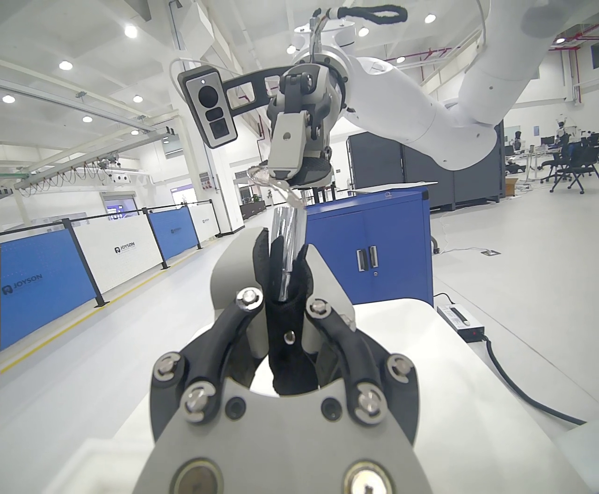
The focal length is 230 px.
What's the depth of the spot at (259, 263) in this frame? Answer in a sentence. I'd estimate 0.11 m.
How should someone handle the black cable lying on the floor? Move it gently, without yanking or kinking it.
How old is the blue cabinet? The photo doesn't show how old the cabinet is.
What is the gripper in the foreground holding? A shiny metal cylinder.
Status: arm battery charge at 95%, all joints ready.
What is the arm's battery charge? 95%
